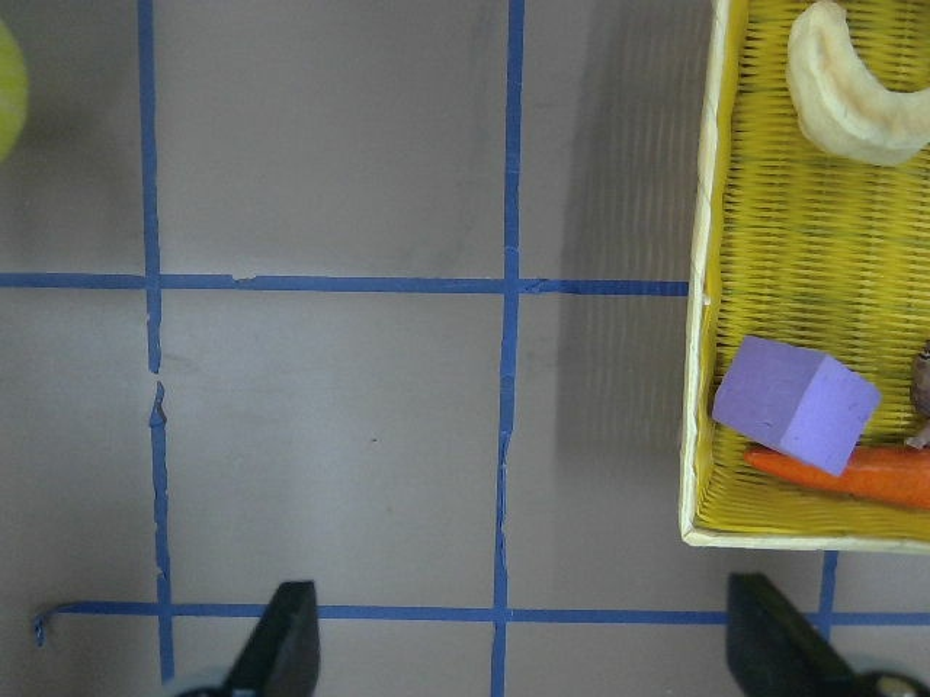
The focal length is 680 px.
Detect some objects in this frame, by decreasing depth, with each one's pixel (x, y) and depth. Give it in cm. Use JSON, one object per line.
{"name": "yellow basket", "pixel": [799, 244], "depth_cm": 45.2}
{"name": "orange carrot", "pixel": [895, 475], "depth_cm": 43.3}
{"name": "peeled banana", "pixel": [839, 103], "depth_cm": 39.8}
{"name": "purple cube", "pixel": [802, 404], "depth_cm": 38.1}

